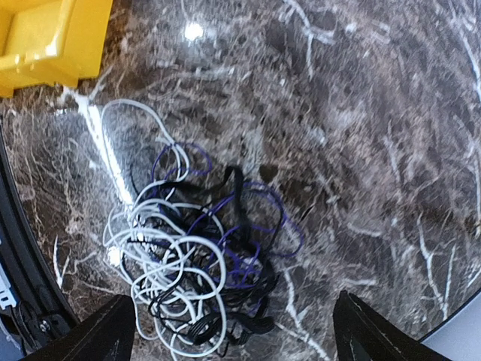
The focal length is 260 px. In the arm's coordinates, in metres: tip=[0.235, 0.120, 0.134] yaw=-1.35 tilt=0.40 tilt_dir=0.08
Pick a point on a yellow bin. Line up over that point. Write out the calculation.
Yellow bin: at (52, 39)
Going straight down, the gripper lands at: (226, 238)
Gap right in the image ~ -0.115 m
Gap up in the image ~ 0.144 m
Image right, in the arm's axes = (cos(yaw), sin(yaw)) = (cos(-1.35), sin(-1.35)) = (0.219, -0.976)
Image up, in the arm's axes = (-sin(yaw), cos(yaw)) = (0.976, 0.219)
Move = gap right * image right + gap up * image up = -0.115 * (0.219, -0.976) + 0.144 * (0.976, 0.219) = (0.115, 0.144) m
Target = tip + move = (0.235, 0.120) + (0.115, 0.144) = (0.350, 0.264) m
Distance to move = sqrt(0.115**2 + 0.144**2) = 0.184 m
Lined up before the move (within 0.02 m)? 0.184 >= 0.02, so no
